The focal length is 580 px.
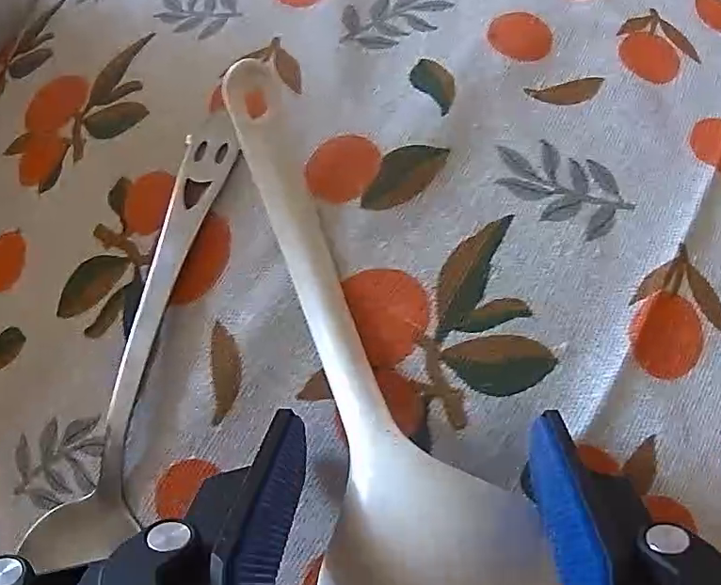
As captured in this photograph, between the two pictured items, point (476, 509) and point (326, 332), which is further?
point (326, 332)

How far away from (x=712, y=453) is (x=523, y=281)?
6.4 cm

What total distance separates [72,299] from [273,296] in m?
0.062

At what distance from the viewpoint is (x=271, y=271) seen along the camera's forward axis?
0.147m

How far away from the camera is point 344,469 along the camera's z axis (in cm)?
12.9

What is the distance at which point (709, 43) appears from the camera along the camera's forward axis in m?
0.156

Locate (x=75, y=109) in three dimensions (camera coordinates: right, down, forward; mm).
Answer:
(-101, -63, 179)

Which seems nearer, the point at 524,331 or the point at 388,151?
the point at 524,331

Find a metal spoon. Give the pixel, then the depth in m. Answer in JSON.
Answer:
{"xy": [157, 292], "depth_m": 0.148}

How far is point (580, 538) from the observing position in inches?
3.19

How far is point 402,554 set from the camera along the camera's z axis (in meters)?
0.107

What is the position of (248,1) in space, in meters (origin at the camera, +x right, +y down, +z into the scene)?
(-0.042, -0.102, 0.184)

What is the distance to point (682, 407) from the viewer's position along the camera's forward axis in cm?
12.2

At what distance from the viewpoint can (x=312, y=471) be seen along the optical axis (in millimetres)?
129

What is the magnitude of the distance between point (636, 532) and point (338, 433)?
0.239 ft

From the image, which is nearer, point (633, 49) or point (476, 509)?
point (476, 509)

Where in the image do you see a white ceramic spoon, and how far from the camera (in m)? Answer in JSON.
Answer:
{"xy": [327, 310], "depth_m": 0.139}

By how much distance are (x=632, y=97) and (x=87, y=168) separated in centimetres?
17.0

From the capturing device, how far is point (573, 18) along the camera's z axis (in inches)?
6.46
